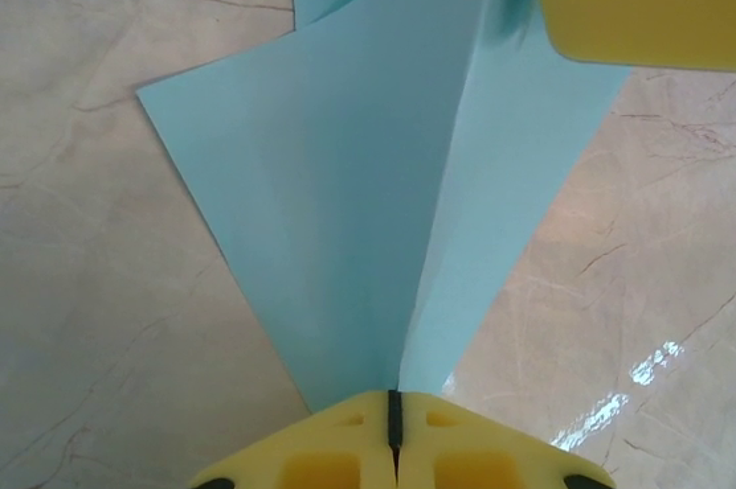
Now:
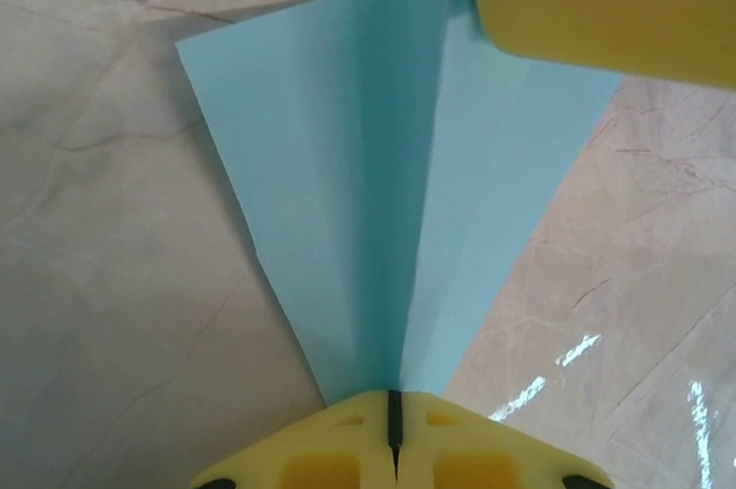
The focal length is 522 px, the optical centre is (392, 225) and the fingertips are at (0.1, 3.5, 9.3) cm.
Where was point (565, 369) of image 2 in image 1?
[580, 333]
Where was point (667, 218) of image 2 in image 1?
[688, 185]
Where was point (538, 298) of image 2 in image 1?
[542, 259]
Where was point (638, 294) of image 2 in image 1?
[659, 261]
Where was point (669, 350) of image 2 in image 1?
[702, 322]
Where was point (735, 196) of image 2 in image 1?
out of view
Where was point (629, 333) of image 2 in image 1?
[652, 301]
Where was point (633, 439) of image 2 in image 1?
[666, 413]
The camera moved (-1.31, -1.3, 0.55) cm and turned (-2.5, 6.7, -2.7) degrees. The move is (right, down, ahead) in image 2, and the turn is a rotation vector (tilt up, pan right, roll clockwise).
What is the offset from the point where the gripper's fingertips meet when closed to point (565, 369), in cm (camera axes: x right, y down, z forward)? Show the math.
Same point in image 1: (580, 333)
Lens distortion: small
With the camera's turn undone = (580, 333) rotated by (2.5, -6.7, 2.7) degrees = (508, 313)
Disparity in x = 508 - 565 = -57 px
Pixels from centre = 508 - 392 = 116 px
Depth = (focal length * move right - pixels from centre * move ahead) / disparity = (522 * (-1.31) - 116 * 0.55) / (-57) = (-683.82 - 63.8) / (-57) = -747.62 / (-57) = 13.1 cm
Right of the camera = (x - centre x) * depth / focal length = (565 - 392) * 13.1 / 522 = 4.3 cm
Down from the camera = (y - centre y) * depth / focal length = (369 - 225) * 13.1 / 522 = 3.6 cm
From the fingertips = (right, down, depth) - fingertips = (4.3, 3.6, 13.1) - (0.1, 3.5, 9.3) = (4.2, 0.1, 3.8) cm
Is that point where the fingertips would close? no
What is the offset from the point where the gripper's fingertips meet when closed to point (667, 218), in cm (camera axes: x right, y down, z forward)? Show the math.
Same point in image 1: (688, 185)
Lens distortion: small
With the camera's turn undone = (688, 185) rotated by (2.5, -6.7, 2.7) degrees = (615, 177)
Disparity in x = 615 - 667 = -52 px
Pixels from centre = 615 - 392 = 223 px
Depth = (focal length * move right - pixels from centre * move ahead) / disparity = (522 * (-1.31) - 223 * 0.55) / (-52) = (-683.82 - 122.65) / (-52) = -806.47 / (-52) = 15.5 cm
Right of the camera = (x - centre x) * depth / focal length = (667 - 392) * 15.5 / 522 = 8.2 cm
Down from the camera = (y - centre y) * depth / focal length = (218 - 225) * 15.5 / 522 = -0.2 cm
From the fingertips = (right, down, depth) - fingertips = (8.2, -0.2, 15.5) - (0.1, 3.5, 9.3) = (8.1, -3.7, 6.2) cm
Is that point where the fingertips would close? no
